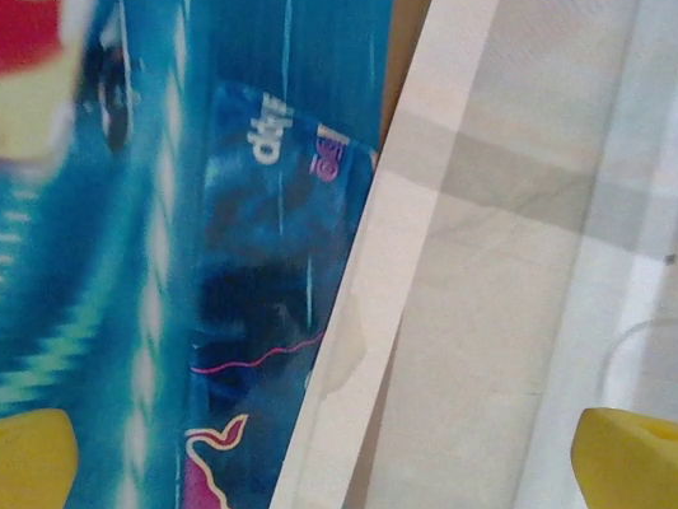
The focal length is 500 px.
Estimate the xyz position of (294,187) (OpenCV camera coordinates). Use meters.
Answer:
(-0.013, -0.020, 0.148)

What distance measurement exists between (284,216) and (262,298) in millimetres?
25

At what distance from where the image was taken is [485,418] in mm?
194

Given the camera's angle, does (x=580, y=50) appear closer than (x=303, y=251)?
No

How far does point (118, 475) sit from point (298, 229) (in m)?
0.084

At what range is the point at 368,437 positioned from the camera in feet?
0.555

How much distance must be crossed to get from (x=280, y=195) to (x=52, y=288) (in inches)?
2.56

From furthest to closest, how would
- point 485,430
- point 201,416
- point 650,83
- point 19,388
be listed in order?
point 650,83, point 485,430, point 201,416, point 19,388

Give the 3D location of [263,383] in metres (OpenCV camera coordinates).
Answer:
(-0.022, 0.038, 0.149)

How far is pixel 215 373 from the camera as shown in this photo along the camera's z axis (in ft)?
0.466

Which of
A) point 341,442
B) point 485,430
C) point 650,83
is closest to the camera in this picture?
point 341,442

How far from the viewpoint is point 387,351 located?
168mm

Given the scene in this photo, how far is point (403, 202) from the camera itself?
16.6 centimetres

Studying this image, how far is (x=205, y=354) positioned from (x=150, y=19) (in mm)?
91

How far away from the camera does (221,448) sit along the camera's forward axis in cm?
14.5

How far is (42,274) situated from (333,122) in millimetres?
91

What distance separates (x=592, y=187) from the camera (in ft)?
0.688

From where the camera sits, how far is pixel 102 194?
0.125 m

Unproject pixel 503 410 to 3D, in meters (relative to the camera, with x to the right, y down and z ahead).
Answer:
(0.064, 0.061, 0.197)

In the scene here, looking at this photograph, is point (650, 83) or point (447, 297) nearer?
point (447, 297)

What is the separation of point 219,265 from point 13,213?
0.171 ft

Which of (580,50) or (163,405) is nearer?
(163,405)

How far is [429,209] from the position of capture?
171 millimetres
